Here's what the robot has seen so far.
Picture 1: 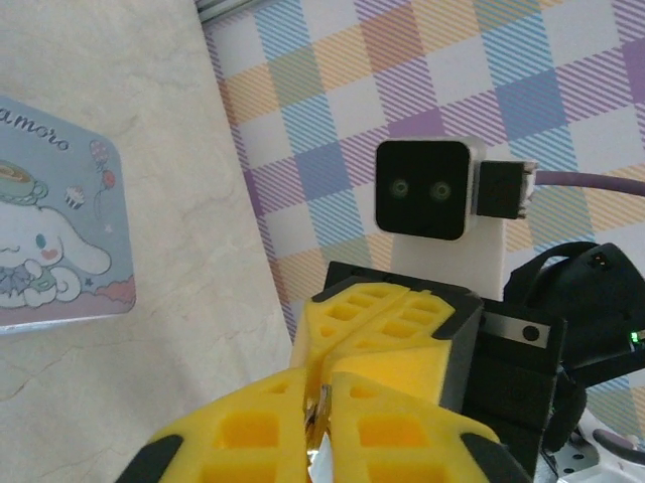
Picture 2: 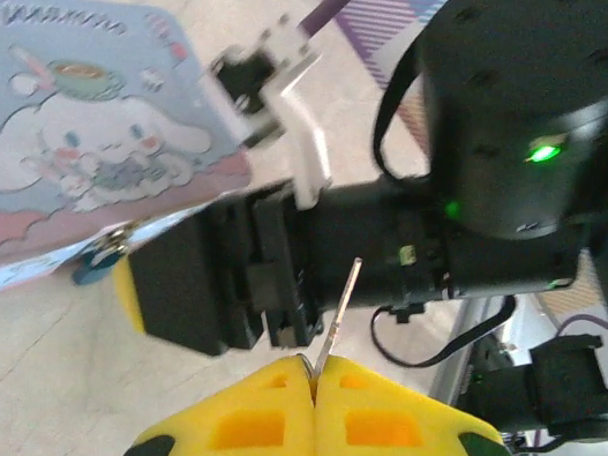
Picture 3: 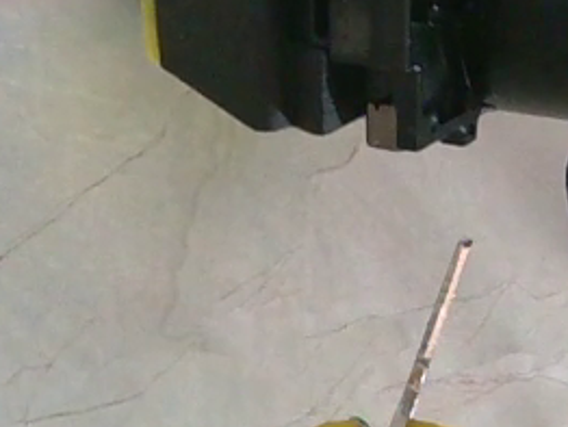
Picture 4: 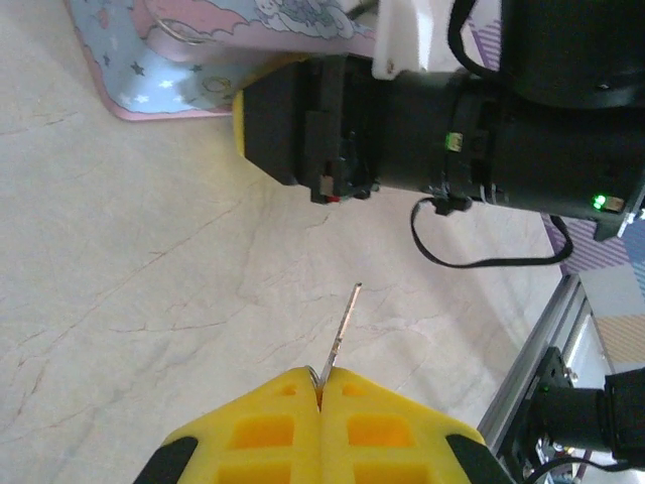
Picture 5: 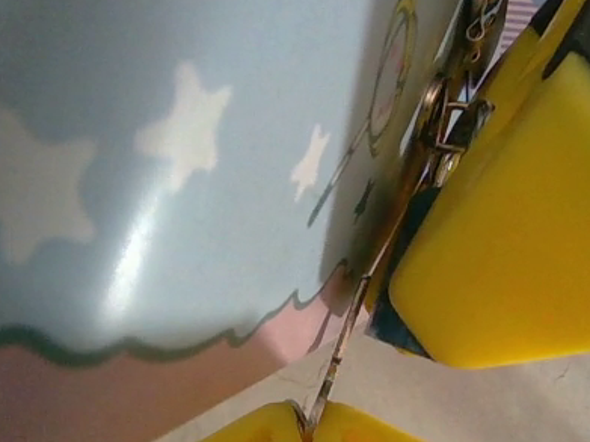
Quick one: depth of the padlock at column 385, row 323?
~87 millimeters
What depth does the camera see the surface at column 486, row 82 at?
~115 millimeters
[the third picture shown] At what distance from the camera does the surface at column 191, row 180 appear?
~255 millimeters
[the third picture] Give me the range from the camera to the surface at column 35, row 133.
~231 millimeters
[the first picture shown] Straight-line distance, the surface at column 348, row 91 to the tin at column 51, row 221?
~570 millimeters
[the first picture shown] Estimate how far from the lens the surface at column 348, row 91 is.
~693 millimeters
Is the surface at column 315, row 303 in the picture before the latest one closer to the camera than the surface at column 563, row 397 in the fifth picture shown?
yes
